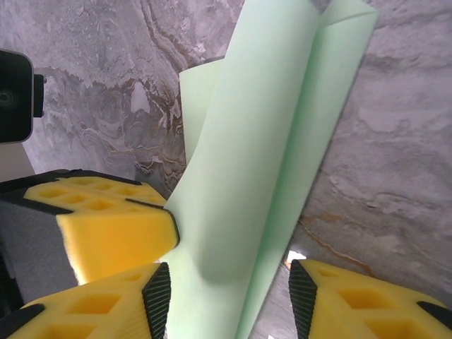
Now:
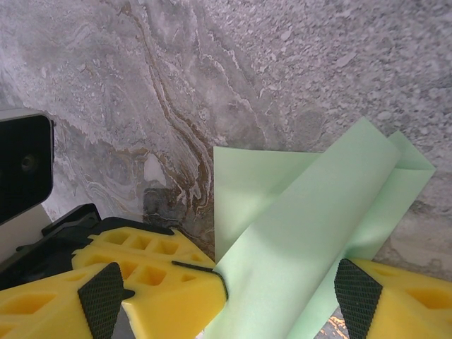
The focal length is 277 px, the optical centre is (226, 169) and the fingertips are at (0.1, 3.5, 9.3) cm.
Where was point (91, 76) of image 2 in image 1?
[88, 17]
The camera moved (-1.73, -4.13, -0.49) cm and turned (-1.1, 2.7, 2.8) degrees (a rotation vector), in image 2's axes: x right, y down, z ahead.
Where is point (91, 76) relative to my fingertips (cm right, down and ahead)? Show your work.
Match in image 1: (88, 17)
Lens distortion: small
Without the rotation = (88, 17) rotated by (1.1, -2.7, -2.8) degrees = (62, 13)
Disparity in y = 13 - 76 = -63 px
Pixels from centre = 13 - 169 = -156 px
Depth = (focal length * move down - pixels from centre * move ahead) / disparity = (277 * (-4.13) - (-156) * (-0.49)) / (-63) = (-1144.01 - 76.44) / (-63) = -1220.45 / (-63) = 19.4 cm
Right of the camera: about -9.6 cm
Down from the camera: about -6.6 cm
Offset = (right, down, depth) - fingertips = (-9.6, -6.6, 19.4) - (0.1, 3.5, 9.3) = (-9.7, -10.1, 10.1) cm
Between the fingers? no
